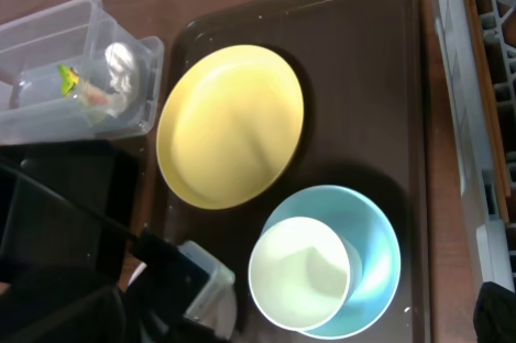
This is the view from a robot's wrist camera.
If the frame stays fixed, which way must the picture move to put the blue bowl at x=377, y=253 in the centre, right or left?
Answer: left
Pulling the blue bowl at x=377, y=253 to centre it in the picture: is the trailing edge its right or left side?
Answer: right
